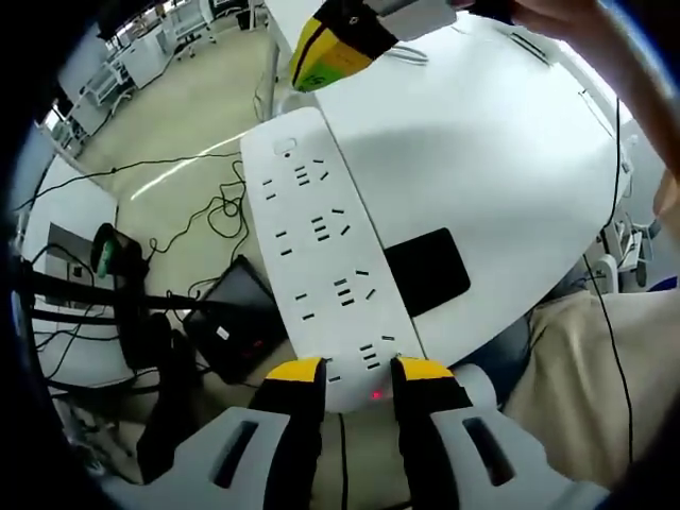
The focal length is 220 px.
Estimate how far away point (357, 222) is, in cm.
13.9
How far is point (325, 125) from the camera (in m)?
0.156
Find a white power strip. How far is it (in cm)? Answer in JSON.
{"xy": [338, 300], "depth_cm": 12.9}
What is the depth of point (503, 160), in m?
0.183
